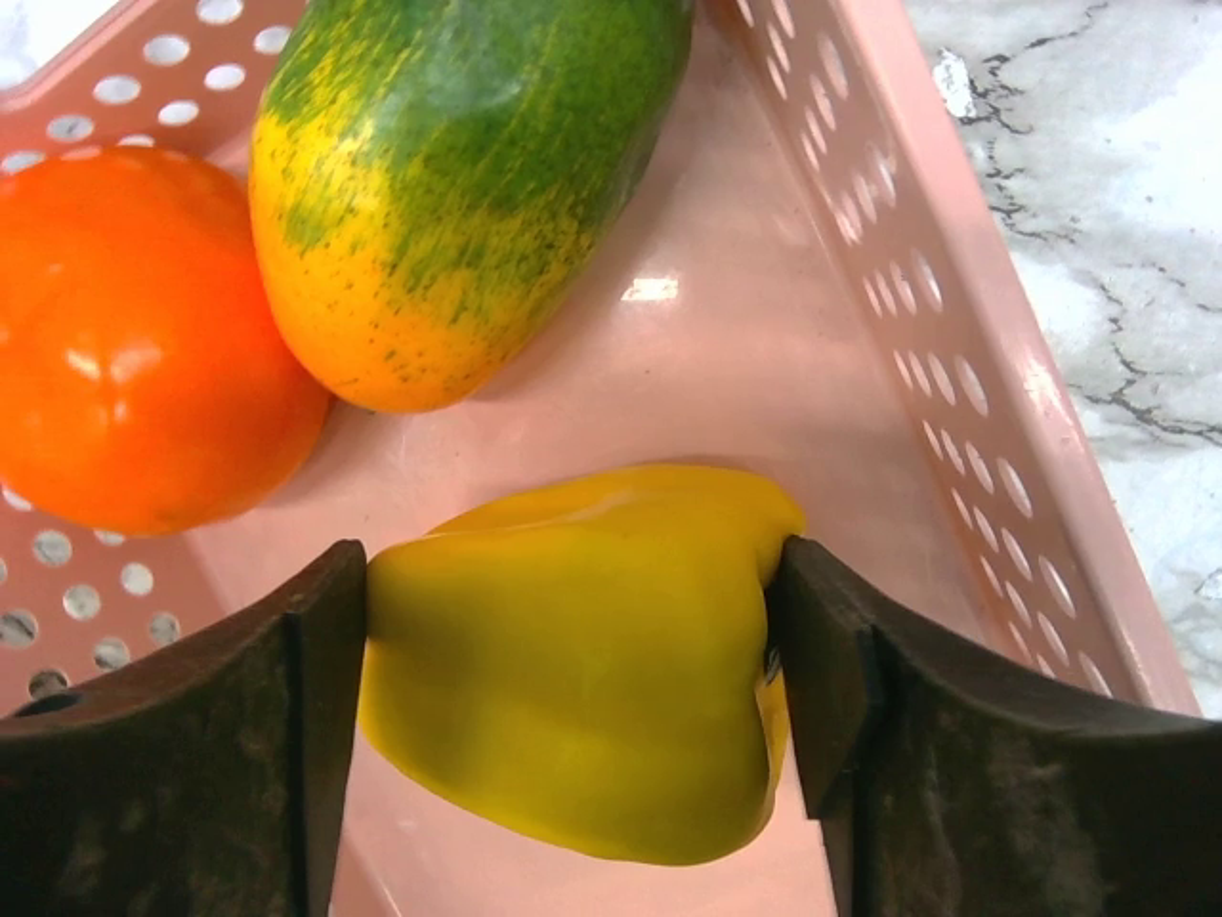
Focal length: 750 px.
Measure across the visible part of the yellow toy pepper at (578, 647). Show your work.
True size: about 7.1 cm
Edge pixels: (562, 846), (592, 476)
Size in pixels = sqrt((592 - 562)^2 + (846 - 476)^2) = 371 px
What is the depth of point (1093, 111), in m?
0.149
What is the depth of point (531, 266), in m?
0.135
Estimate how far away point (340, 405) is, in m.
0.198
